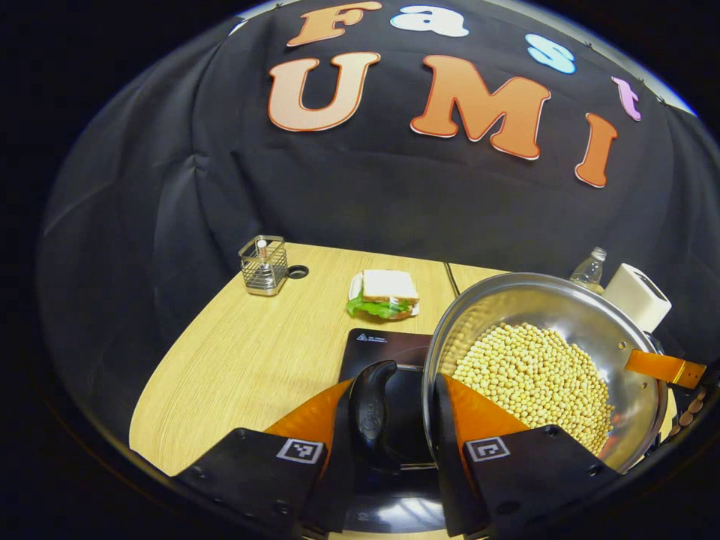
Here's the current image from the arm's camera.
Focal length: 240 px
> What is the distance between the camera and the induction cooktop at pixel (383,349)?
Around 32.0 cm.
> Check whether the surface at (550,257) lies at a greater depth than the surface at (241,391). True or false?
true
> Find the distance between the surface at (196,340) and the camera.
It's about 32.6 cm away.
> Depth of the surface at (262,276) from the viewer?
Roughly 45.2 cm from the viewpoint.
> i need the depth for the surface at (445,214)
62.4 cm, roughly.
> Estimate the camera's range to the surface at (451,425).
7.1 cm from the camera.
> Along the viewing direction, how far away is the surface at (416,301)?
Depth: 43.7 cm.
